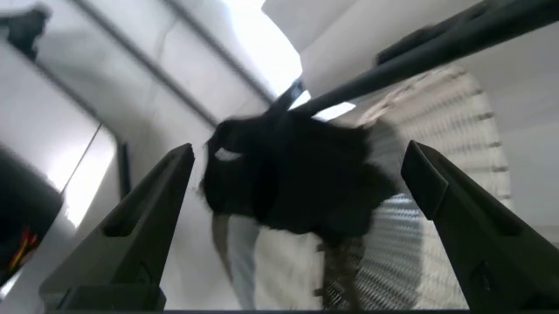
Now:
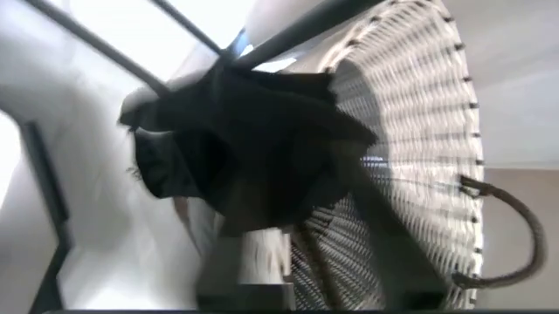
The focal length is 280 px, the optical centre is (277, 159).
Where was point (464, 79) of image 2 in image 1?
[494, 144]
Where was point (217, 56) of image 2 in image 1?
[269, 106]
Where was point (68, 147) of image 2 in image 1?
[136, 170]
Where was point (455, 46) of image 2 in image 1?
[486, 115]
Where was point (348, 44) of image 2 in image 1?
[383, 106]
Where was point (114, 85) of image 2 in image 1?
[182, 122]
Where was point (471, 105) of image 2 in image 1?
[500, 169]
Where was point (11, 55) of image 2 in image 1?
[113, 93]
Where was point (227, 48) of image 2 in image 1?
[279, 101]
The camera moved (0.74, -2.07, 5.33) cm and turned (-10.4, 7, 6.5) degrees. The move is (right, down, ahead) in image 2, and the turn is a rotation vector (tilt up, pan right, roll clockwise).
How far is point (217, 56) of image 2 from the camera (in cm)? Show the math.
Same point in image 1: (269, 106)
Lens distortion: small
Without the rotation = (269, 106) rotated by (10.4, -7, -6.5) degrees = (224, 53)
Disparity in x = 224 - 217 = 7 px, too small to triangulate
Depth ≈ 61.2 cm
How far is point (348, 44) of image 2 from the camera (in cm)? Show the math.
Same point in image 1: (383, 106)
Lens distortion: small
Without the rotation = (383, 106) rotated by (10.4, -7, -6.5) degrees = (341, 44)
Disparity in x = 341 - 348 = -7 px, too small to triangulate
Depth ≈ 22.2 cm
